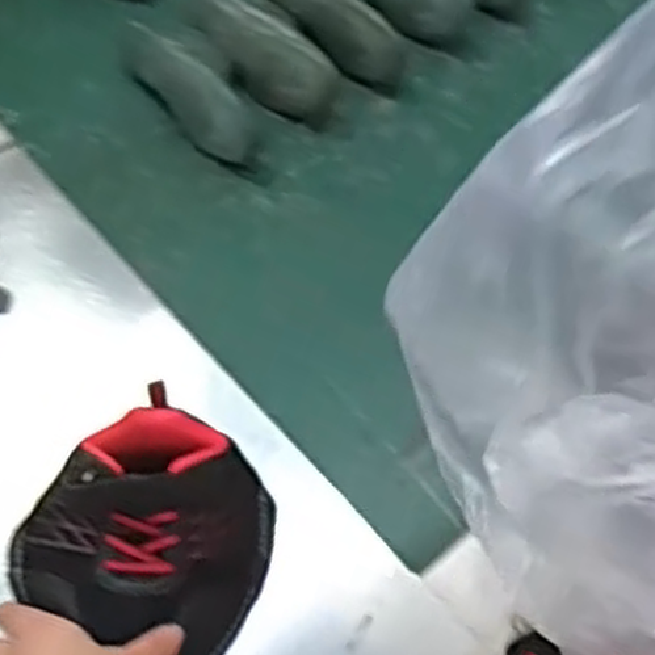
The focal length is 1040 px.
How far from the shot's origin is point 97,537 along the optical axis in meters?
0.632

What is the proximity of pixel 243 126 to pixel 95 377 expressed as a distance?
243 mm

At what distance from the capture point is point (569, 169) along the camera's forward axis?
1.286 feet

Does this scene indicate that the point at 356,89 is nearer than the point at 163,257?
No

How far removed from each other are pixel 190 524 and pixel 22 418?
194 millimetres

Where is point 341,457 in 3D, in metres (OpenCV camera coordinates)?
(0.011, 0.092, 0.739)

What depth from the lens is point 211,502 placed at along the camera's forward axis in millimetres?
647

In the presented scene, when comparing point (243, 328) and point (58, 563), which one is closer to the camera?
point (58, 563)

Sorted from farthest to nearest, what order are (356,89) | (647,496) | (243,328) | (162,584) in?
(356,89)
(243,328)
(162,584)
(647,496)

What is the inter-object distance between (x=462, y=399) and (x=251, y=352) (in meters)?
0.332

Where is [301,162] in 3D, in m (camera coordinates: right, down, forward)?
(-0.022, -0.142, 0.885)

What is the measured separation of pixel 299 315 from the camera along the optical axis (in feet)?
2.677

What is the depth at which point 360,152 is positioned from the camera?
90.8cm

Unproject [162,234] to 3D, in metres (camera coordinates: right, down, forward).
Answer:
(-0.133, -0.075, 0.839)

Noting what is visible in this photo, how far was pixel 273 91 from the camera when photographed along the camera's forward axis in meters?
0.891

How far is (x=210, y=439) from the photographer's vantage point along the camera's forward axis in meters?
0.652

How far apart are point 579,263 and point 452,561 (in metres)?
0.325

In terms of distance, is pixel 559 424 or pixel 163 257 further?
pixel 163 257

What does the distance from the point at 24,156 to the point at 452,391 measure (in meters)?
0.525

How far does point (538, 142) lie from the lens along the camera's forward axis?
0.406 m

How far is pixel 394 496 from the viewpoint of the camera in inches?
28.19

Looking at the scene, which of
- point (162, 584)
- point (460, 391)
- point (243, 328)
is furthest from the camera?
point (243, 328)

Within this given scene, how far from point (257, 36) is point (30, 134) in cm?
21.1
